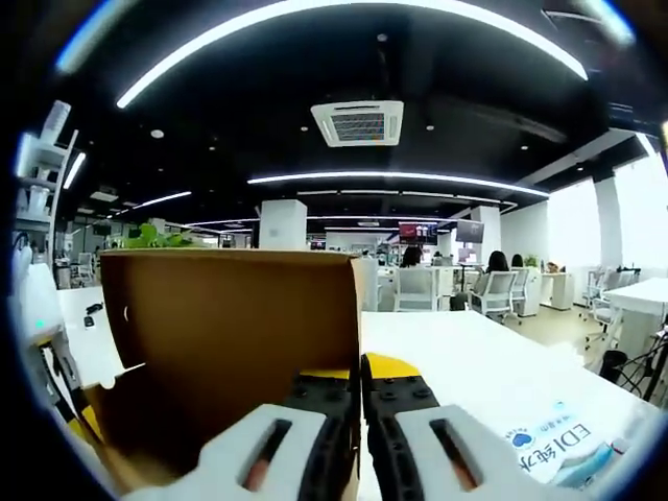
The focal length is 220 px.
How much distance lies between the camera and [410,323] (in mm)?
770

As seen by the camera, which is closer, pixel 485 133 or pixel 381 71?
pixel 381 71

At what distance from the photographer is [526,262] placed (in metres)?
3.340

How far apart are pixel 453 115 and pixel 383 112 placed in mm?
895

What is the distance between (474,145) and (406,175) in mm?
1412

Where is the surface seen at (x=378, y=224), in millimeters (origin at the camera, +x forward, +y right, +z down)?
(4659, 582, -637)

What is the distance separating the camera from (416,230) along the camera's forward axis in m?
3.277

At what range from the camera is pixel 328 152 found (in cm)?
305.6

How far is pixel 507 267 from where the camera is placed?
7.029 ft

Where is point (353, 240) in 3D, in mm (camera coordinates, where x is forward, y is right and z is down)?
(4656, 47, -299)

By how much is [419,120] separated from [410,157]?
918 mm

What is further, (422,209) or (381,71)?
(422,209)

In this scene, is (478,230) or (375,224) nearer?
(478,230)

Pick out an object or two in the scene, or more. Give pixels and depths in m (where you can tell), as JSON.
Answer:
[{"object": "box", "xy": [235, 334]}, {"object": "desk", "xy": [470, 355], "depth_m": 0.453}, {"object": "printed packet", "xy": [553, 444]}]

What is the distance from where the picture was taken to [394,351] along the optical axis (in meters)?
0.526

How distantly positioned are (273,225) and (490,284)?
4535 mm

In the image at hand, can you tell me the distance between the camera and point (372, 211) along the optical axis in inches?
183.65

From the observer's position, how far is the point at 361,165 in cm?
345.9
